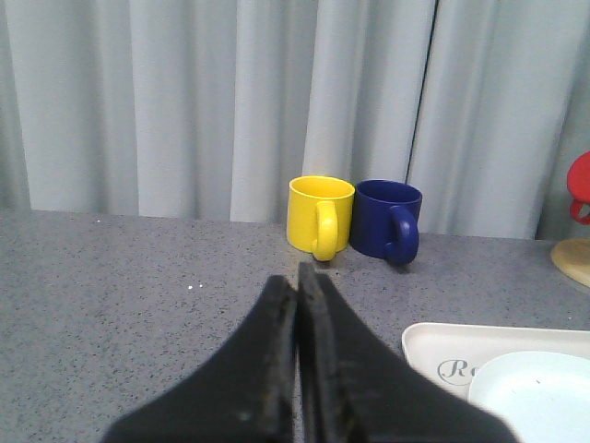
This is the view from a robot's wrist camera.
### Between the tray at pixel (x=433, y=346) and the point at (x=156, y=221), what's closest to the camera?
Of the tray at pixel (x=433, y=346) and the point at (x=156, y=221), the shallower in depth is the tray at pixel (x=433, y=346).

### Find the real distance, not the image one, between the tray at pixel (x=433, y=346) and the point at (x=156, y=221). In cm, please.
Measured in 3D, the distance from the tray at pixel (x=433, y=346) to the point at (x=156, y=221) is 42.4cm.

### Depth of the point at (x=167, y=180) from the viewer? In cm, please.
Relative to the camera, the point at (x=167, y=180) sits at a depth of 66.5cm.

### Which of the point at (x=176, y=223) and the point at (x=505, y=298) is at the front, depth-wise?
Between the point at (x=176, y=223) and the point at (x=505, y=298), the one that comes first in depth is the point at (x=505, y=298).

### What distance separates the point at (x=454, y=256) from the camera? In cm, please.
The point at (x=454, y=256) appears at a camera distance of 62.4cm.

